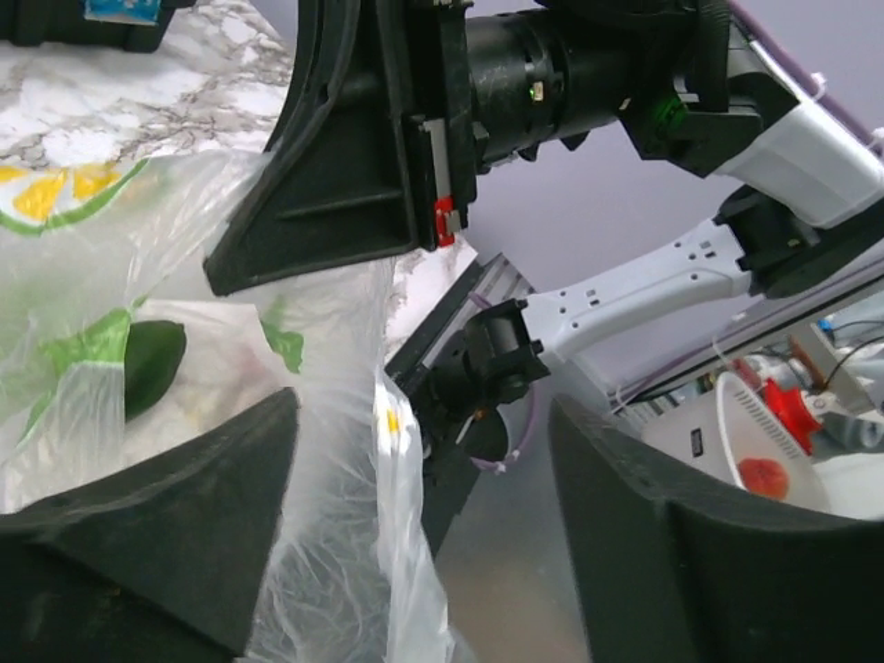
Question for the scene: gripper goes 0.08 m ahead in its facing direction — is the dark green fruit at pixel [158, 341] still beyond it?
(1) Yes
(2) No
1
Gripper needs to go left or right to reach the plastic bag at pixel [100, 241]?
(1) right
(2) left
2
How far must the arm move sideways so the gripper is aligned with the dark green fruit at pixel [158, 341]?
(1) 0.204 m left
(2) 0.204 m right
1
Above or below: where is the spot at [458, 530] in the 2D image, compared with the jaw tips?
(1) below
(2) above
1
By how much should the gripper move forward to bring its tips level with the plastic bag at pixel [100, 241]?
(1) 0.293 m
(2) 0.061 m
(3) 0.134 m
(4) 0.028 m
2
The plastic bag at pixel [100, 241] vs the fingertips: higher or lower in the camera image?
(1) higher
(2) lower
1
